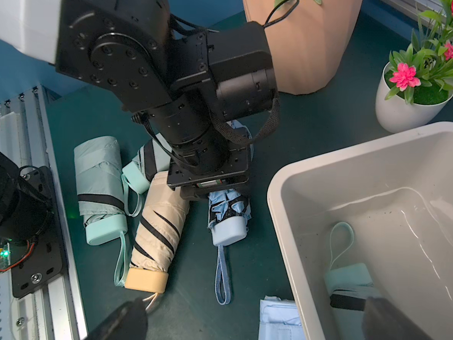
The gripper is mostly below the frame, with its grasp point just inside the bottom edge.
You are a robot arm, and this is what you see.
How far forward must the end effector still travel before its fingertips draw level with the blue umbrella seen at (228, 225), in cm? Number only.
21.5
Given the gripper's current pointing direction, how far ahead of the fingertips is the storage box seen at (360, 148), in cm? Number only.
18.7
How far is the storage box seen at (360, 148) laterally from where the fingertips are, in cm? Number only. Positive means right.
+10.7
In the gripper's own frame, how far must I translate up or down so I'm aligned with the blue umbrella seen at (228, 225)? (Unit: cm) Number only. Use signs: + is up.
-12.0
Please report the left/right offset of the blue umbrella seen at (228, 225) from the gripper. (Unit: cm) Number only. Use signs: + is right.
-3.5
